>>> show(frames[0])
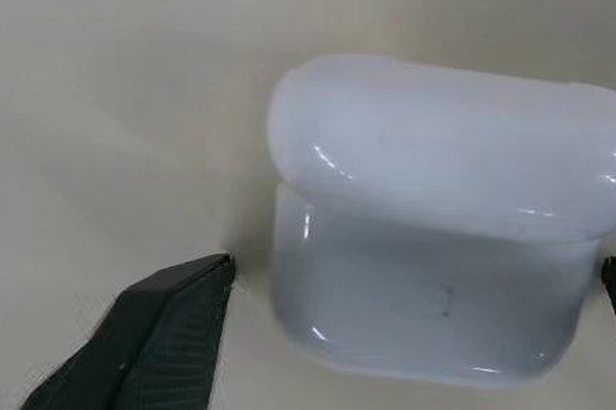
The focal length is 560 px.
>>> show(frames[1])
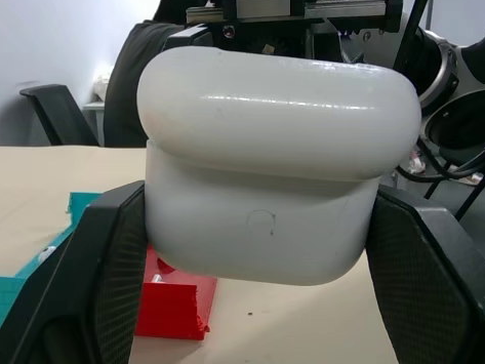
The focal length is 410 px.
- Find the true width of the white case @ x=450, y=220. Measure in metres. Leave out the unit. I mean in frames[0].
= 0.05
